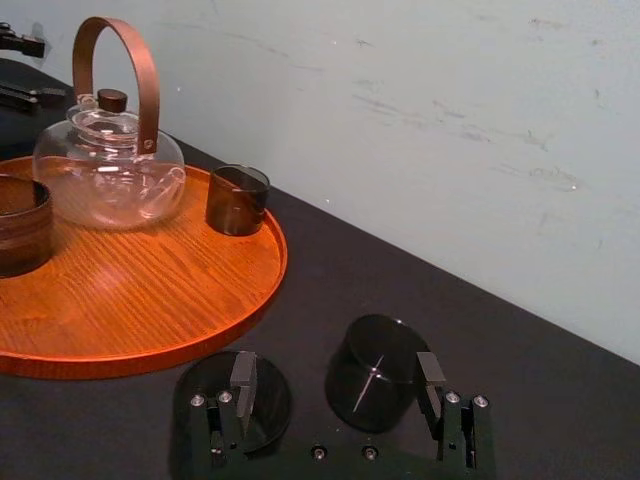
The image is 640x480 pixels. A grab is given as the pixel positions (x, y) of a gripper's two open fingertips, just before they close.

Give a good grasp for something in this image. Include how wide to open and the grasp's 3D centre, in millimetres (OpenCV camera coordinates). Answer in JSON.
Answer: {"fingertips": [[197, 193], [273, 208]], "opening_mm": 86, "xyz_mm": [-98, -52, 451]}

